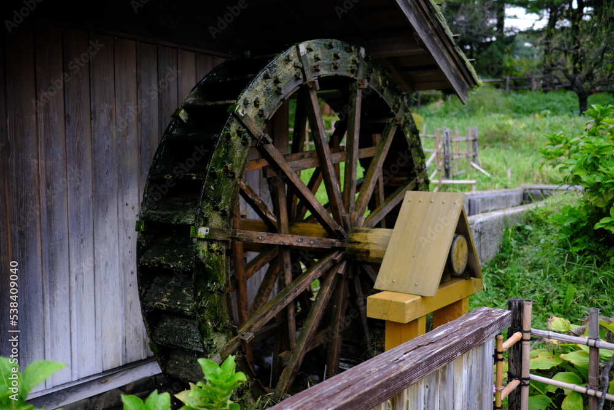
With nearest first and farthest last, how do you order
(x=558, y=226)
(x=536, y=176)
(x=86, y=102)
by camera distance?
1. (x=86, y=102)
2. (x=558, y=226)
3. (x=536, y=176)

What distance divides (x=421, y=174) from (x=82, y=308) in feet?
10.8

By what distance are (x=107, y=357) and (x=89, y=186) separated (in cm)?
118

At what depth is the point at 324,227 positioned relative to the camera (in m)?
4.05

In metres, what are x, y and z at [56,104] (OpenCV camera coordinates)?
(-1.55, -0.62, 3.17)

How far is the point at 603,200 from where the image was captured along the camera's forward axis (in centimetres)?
462

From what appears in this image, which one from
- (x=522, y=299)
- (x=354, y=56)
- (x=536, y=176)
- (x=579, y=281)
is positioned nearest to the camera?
(x=522, y=299)

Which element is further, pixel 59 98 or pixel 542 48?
pixel 542 48

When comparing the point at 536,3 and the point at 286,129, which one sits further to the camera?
the point at 536,3

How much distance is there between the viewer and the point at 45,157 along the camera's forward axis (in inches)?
123

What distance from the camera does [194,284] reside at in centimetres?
297

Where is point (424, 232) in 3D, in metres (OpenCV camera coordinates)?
(0.84, 0.19, 3.67)

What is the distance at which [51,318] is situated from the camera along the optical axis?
10.4ft

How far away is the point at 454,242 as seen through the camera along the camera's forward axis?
11.9ft

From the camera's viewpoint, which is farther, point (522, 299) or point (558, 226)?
point (558, 226)

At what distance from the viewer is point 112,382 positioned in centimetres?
355

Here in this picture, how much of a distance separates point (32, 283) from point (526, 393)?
2935 millimetres

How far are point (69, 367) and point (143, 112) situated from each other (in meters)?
1.81

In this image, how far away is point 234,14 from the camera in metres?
4.17

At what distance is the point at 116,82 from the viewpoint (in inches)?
139

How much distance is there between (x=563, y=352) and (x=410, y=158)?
2.23 meters

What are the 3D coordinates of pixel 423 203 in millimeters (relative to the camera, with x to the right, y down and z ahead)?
(875, -9, 3816)

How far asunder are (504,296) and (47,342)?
4.15 m
